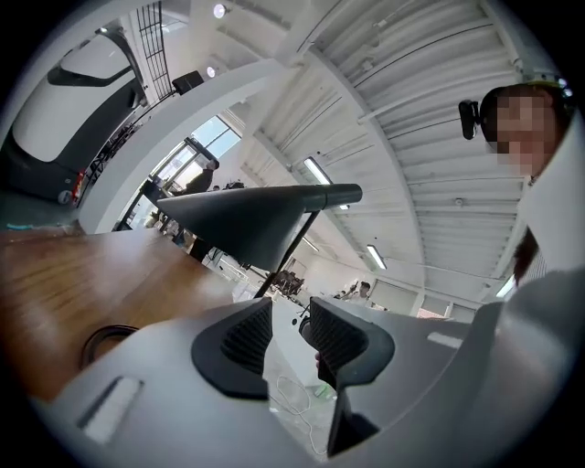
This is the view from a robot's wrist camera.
What distance separates point (249, 220) from the camera? Answer: 0.4 feet.
Give me the depth of point (388, 265). Answer: 12.6 feet.
distance from point (249, 220) to point (249, 122)? Answer: 9.5 feet.
What's the range from the camera to point (314, 245)? Answer: 17.9 feet.
Say the depth of point (249, 122). Answer: 6.8 feet.
What is the distance between the camera and point (393, 243)? Answer: 9.5 feet.
What depth does the camera see point (387, 275) at? Answer: 14.7 feet.
What depth does the camera see point (297, 287) at? Answer: 17.5 feet.
